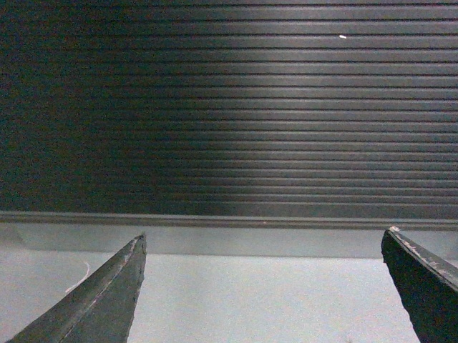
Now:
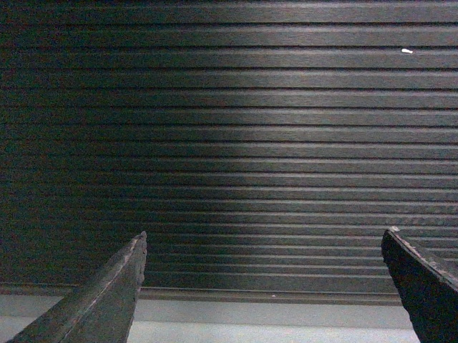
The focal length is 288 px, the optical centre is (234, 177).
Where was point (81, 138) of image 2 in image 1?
[124, 107]
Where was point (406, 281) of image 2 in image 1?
on the gripper
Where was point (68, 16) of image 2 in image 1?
[122, 26]
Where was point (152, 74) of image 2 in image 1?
[174, 62]
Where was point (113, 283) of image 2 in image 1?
on the gripper
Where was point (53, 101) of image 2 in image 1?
[107, 81]
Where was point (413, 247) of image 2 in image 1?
on the gripper
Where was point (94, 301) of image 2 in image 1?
on the gripper
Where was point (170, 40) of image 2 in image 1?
[186, 40]
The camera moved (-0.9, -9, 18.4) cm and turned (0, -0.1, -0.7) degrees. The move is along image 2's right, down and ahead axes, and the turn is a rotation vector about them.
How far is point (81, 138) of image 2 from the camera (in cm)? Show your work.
Match in image 1: (124, 107)
Lens distortion: small
Without the rotation = (124, 107) rotated by (0, 0.1, 0.7) degrees = (125, 106)
Shift in x = 125 - 81 = 44 px
Pixels from centre = 125 - 234 = -109 px
Depth = (focal length × move right - pixels from centre × move ahead) / shift = (288 × (-0.9) - (-109) × 18.4) / 44 = (-259.2 - (-2005.6)) / 44 = 1746.4 / 44 = 39.7 cm
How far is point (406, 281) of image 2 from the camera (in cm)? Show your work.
Match in image 1: it moves with the camera, so can't triangulate
Depth ≈ 8.4 cm
